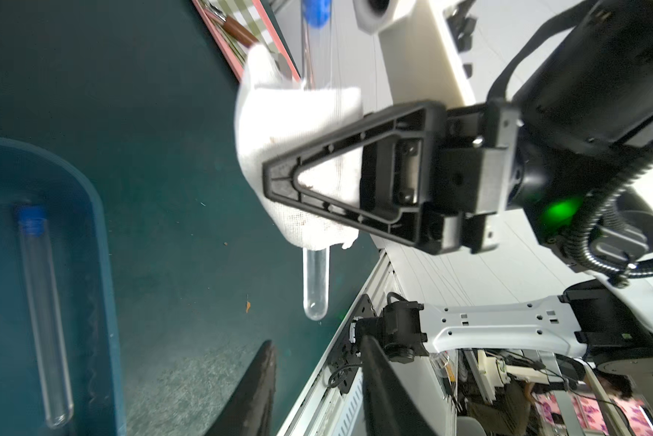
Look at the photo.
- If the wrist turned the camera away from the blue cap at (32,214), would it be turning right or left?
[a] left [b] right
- [b]
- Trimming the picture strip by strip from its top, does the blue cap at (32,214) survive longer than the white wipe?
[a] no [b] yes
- [b]
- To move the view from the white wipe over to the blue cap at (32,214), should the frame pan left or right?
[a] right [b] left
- [b]
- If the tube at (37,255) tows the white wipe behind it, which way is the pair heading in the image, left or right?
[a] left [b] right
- [a]
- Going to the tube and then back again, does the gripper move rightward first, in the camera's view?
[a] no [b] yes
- [a]
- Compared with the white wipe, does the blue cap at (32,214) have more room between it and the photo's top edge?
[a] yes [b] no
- [a]
